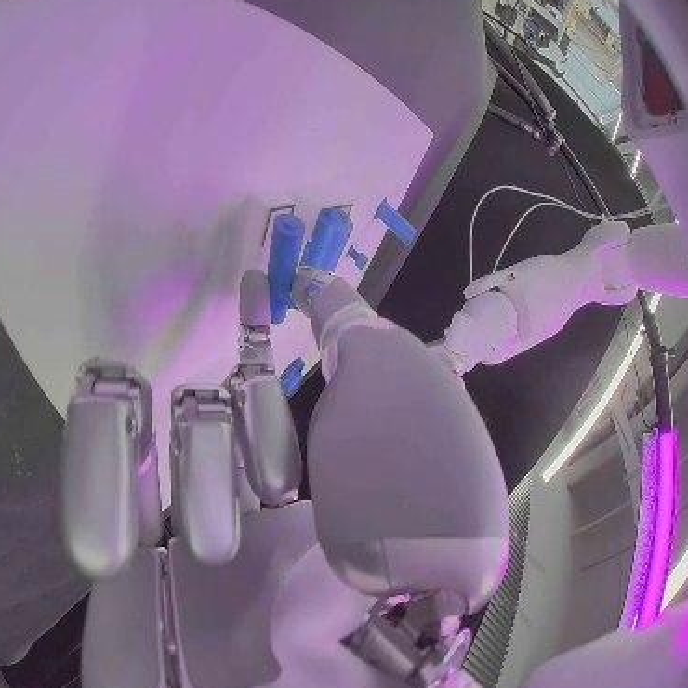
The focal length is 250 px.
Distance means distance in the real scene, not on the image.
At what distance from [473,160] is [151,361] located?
2.640 ft

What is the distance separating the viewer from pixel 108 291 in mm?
69

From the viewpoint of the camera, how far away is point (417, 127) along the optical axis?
23.5cm

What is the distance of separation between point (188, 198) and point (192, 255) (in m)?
0.03

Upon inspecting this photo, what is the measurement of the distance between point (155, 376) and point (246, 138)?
11.8cm

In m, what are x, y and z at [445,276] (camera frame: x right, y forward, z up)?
(0.314, 0.741, 0.166)

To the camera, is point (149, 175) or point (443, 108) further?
point (443, 108)

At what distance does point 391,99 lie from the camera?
16.4 centimetres

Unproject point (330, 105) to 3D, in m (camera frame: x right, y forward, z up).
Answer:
(-0.003, 0.117, 0.107)

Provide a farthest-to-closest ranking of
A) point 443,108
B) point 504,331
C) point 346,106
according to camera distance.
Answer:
point 504,331, point 443,108, point 346,106

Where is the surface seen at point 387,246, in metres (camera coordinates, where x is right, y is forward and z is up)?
(0.085, 0.465, 0.147)

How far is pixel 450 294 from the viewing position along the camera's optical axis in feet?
2.47

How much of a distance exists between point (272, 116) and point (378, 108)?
104 millimetres

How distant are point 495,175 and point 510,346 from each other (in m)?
0.47

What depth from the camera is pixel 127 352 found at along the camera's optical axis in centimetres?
9.3

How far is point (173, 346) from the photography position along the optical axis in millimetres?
124

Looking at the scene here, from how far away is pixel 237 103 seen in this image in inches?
2.93

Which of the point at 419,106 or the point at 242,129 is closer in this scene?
the point at 242,129

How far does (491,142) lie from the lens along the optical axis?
0.57m

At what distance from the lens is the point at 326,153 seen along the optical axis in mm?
142

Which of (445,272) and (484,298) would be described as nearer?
(484,298)

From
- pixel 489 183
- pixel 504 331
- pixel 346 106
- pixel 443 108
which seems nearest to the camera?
pixel 346 106

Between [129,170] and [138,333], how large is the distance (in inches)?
2.62
